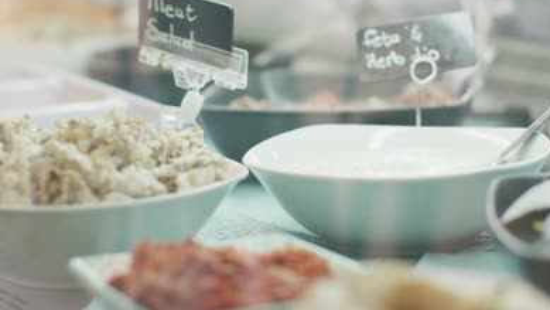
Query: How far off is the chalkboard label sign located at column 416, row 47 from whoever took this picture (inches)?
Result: 57.5 inches
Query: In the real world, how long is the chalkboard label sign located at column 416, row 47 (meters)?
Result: 0.109 meters
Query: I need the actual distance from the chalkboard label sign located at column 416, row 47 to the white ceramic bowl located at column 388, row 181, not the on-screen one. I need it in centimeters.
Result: 26.7 centimeters
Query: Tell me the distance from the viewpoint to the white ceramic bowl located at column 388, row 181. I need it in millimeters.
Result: 1224 millimeters
